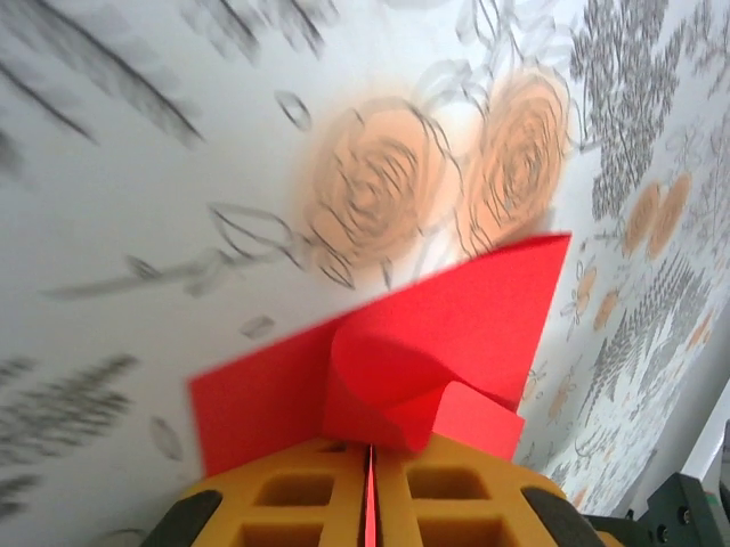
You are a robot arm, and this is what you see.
the paper located at [479, 308] side-to-side offset from the gripper axis (cm; positive means right): +2.5
forward end effector travel left to the paper located at [479, 308] (cm): 2.0
Wrist camera up/down from the gripper axis toward the paper located at [479, 308]: up
